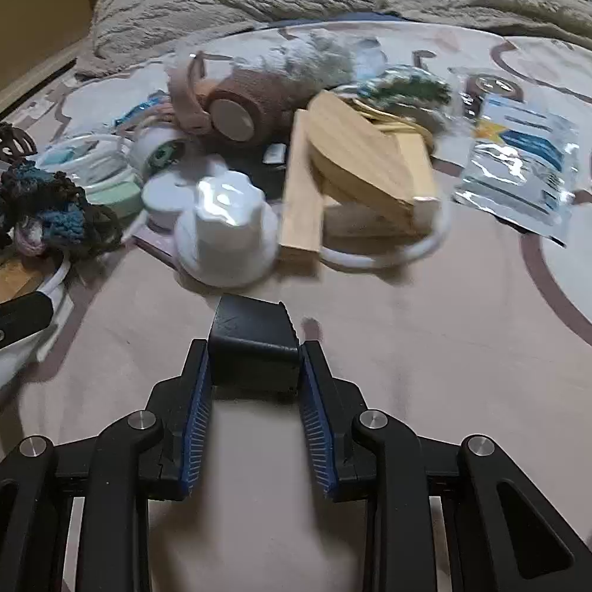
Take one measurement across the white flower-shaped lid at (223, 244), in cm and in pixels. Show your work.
True size ≈ 4.8 cm
Opposite edges: (204, 283), (254, 186)
Size in pixels = √((254 - 204)² + (283 - 186)²) = 109 px
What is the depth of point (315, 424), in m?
0.09
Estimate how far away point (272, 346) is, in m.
0.11
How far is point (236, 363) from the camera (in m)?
0.11
